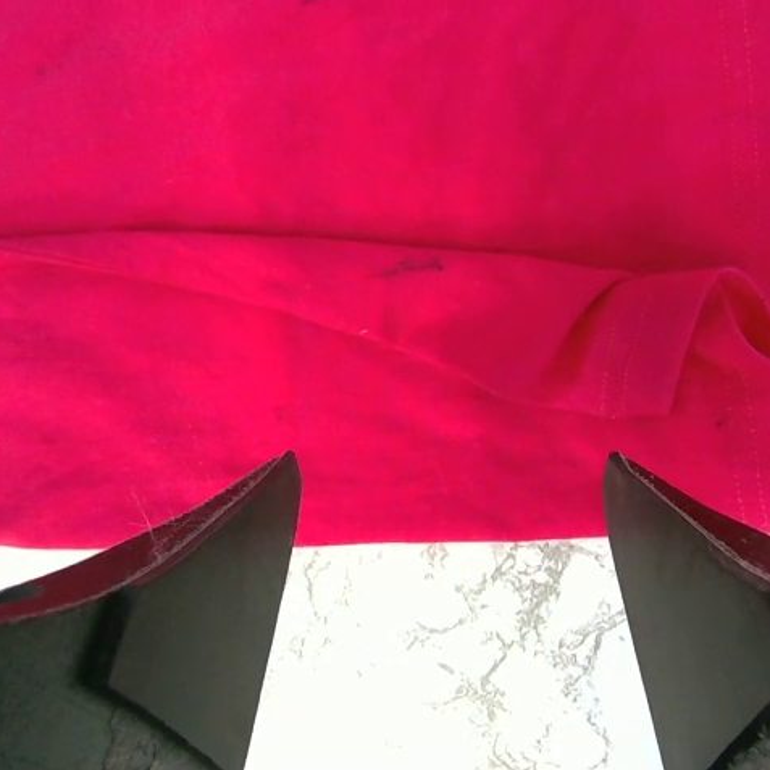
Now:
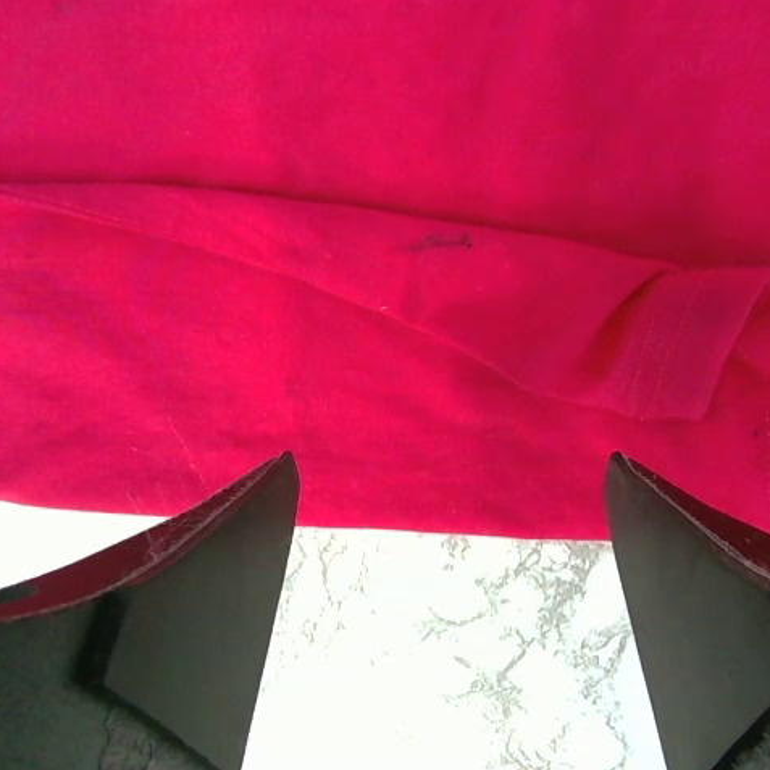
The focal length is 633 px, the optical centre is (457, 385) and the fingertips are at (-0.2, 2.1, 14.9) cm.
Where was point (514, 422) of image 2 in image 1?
[494, 430]
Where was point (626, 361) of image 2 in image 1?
[593, 365]
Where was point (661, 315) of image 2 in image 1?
[621, 319]
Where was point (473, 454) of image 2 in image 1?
[459, 464]
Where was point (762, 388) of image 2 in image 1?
[722, 381]
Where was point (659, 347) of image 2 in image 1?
[622, 349]
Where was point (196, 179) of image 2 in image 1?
[179, 224]
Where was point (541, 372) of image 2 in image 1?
[516, 381]
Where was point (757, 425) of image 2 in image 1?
[720, 415]
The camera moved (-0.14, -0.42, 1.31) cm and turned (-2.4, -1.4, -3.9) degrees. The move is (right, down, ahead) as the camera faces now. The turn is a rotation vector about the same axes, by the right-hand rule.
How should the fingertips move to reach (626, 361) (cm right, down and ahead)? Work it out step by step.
Same point in image 1: (593, 365)
Lens distortion: small
Without the rotation = (593, 365) rotated by (2.4, 1.4, 3.9) degrees = (611, 348)
Parallax in x = 611 - 626 = -15 px
Pixels from centre = 611 - 457 = 154 px
Depth = (focal length * move right - pixels from centre * move ahead) / parallax = (633 * (-0.14) - 154 * 1.31) / (-15) = (-88.62 - 201.74) / (-15) = -290.36 / (-15) = 19.4 cm
Right of the camera = (x - centre x) * depth / focal length = (626 - 457) * 19.4 / 633 = 5.2 cm
Down from the camera = (y - centre y) * depth / focal length = (361 - 385) * 19.4 / 633 = -0.7 cm
From the fingertips = (right, down, depth) - fingertips = (5.2, -0.7, 19.4) - (-0.2, 2.1, 14.9) = (5.4, -2.8, 4.5) cm
Between the fingers? no
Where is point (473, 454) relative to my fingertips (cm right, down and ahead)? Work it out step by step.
Same point in image 1: (459, 464)
Lens distortion: small
Without the rotation = (459, 464) rotated by (2.4, 1.4, 3.9) degrees = (470, 438)
Parallax in y = 438 - 454 = -16 px
Pixels from centre = 438 - 385 = 53 px
Depth = (focal length * move down - pixels from centre * move ahead) / parallax = (633 * (-0.42) - 53 * 1.31) / (-16) = (-265.86 - 69.43) / (-16) = -335.29 / (-16) = 21.0 cm
Right of the camera = (x - centre x) * depth / focal length = (473 - 457) * 21.0 / 633 = 0.5 cm
Down from the camera = (y - centre y) * depth / focal length = (454 - 385) * 21.0 / 633 = 2.3 cm
From the fingertips = (right, down, depth) - fingertips = (0.5, 2.3, 21.0) - (-0.2, 2.1, 14.9) = (0.7, 0.2, 6.1) cm
Between the fingers? no
